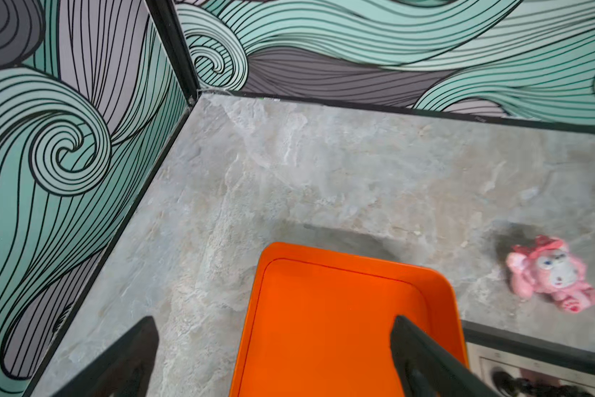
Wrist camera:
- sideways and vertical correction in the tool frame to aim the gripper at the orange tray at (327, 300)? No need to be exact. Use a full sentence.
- To center the orange tray at (327, 300) on the tool axis, the gripper moves 6 cm to the right and 14 cm down.
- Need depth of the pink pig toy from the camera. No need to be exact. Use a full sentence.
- The distance from the camera to the pink pig toy comes out to 24 cm.
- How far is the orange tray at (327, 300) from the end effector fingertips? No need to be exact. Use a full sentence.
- Measured from the fingertips, the orange tray is 20 cm away.
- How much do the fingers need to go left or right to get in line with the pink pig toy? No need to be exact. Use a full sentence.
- The left/right displacement of the pink pig toy relative to the tool tip is 28 cm to the right.
